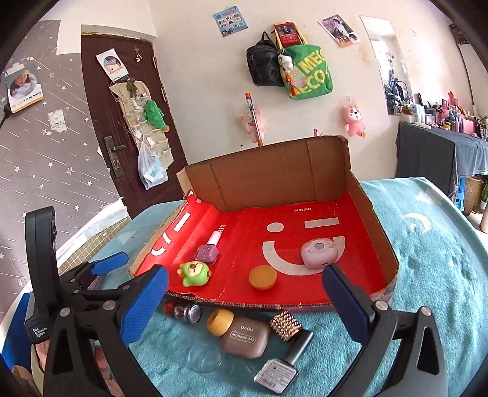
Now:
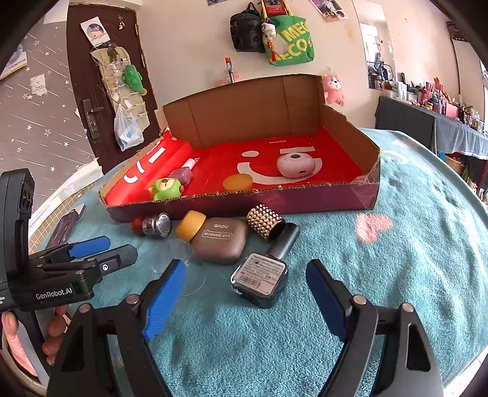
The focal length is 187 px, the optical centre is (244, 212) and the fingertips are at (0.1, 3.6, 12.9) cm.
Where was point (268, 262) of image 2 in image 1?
[283, 368]
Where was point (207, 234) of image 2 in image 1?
[235, 335]
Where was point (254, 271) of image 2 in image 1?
[272, 375]
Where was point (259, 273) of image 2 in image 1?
[275, 377]
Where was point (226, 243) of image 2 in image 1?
[251, 347]
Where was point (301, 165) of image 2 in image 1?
[324, 257]
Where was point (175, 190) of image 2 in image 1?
[204, 276]
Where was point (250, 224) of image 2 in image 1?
[273, 327]
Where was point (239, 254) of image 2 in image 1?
[261, 353]
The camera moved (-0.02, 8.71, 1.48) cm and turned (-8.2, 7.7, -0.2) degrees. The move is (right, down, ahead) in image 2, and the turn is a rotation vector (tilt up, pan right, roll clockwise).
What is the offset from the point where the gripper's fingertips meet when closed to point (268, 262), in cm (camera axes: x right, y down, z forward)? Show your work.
In image 1: (283, 368)
Lens distortion: too large to triangulate
Estimated depth ≈ 13.2 cm
Right of the camera ≈ 1.7 cm
Down from the camera ≈ 3.7 cm
Offset = (right, down, depth) − fingertips = (1.7, 3.7, 13.2) − (0.1, 3.6, 12.9) = (1.6, 0.1, 0.3) cm
Between the fingers? yes
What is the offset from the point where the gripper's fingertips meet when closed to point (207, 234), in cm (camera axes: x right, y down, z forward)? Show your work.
In image 1: (235, 335)
Lens distortion: too large to triangulate
Estimated depth ≈ 17.0 cm
Right of the camera = (x − centre x) × depth ÷ focal length = (207 − 244) × 17.0 ÷ 187 = -3.4 cm
Down from the camera = (y − centre y) × depth ÷ focal length = (234 − 212) × 17.0 ÷ 187 = 2.0 cm
Offset = (right, down, depth) − fingertips = (-3.4, 2.0, 17.0) − (0.1, 3.6, 12.9) = (-3.5, -1.6, 4.1) cm
Between the fingers? no
